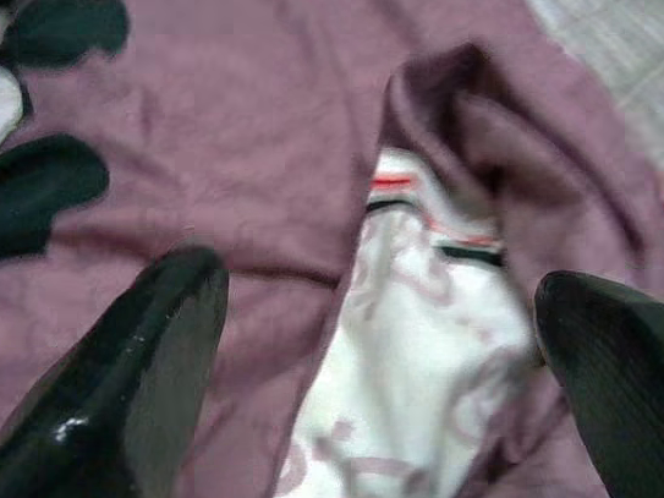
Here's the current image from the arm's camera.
Operator: distance from camera to the mauve quilt cover at column 241, row 141?
Robot: 9.8 inches.
Operator: distance from camera to the spot at column 165, row 272?
Robot: 3.3 inches.
Operator: distance from camera to the spot at column 462, row 280?
Robot: 6.3 inches.
Operator: distance from camera to the spot at column 72, row 58?
Robot: 10.8 inches.
Operator: distance from camera to the spot at column 208, row 261?
Robot: 3.7 inches.
Operator: distance from camera to the spot at column 489, row 335?
Robot: 5.7 inches.
Operator: Along the viewing direction, how far away is the spot at column 344, row 428?
Robot: 5.1 inches.
